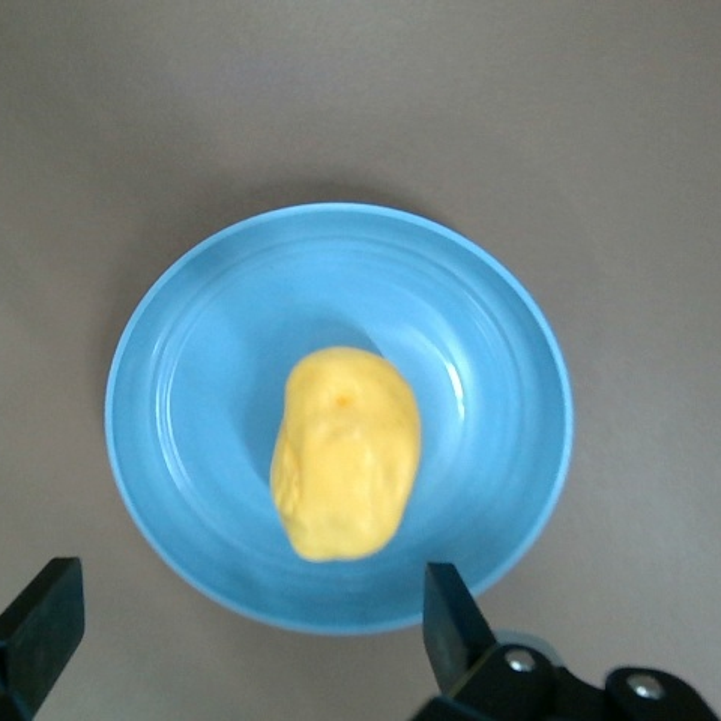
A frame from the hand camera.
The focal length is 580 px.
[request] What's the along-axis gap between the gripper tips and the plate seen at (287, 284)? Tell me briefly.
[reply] 9.4 centimetres ahead.
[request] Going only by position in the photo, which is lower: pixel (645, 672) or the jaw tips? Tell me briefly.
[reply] Pixel (645, 672) is lower in the photo.
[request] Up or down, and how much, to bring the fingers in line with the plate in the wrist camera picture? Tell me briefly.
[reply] Just 8.3 centimetres up.
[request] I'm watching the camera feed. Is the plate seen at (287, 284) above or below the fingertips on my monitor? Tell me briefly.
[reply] In the photo, the plate seen at (287, 284) is above the fingertips.
